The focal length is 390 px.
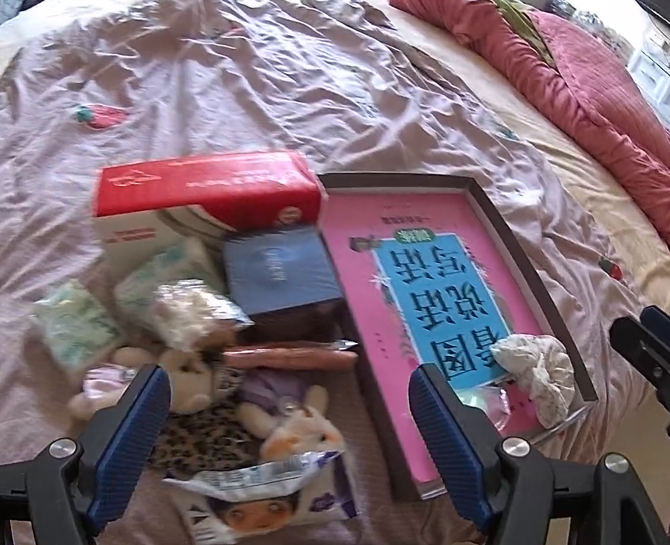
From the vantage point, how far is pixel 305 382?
268mm

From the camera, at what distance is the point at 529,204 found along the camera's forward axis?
470 millimetres

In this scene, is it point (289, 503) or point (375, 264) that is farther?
point (375, 264)

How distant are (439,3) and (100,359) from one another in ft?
4.048

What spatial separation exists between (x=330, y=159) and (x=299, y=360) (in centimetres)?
25.7

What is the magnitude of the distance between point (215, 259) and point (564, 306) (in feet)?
1.252

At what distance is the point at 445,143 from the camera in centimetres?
54.6

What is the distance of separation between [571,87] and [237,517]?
3.503 feet

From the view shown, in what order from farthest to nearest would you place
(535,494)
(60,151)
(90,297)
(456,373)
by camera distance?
(60,151) → (456,373) → (90,297) → (535,494)

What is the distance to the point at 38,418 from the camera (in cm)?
19.9

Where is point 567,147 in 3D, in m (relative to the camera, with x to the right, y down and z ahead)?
(0.527, -0.270, 0.712)

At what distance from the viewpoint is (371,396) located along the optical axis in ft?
0.899

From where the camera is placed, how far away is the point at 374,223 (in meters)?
0.392

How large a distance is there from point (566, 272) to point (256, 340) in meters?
0.399

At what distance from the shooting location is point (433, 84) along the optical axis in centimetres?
67.8

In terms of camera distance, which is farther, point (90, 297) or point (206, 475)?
point (90, 297)

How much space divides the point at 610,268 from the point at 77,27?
37.98 inches

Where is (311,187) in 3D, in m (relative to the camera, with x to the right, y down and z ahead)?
(-0.018, -0.066, 0.295)

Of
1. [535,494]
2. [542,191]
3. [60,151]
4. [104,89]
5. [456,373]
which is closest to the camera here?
[535,494]

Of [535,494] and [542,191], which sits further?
[542,191]

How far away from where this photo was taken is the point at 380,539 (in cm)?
23.3

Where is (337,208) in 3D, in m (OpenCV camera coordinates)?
(0.003, -0.065, 0.386)

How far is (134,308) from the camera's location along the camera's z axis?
24.1 cm
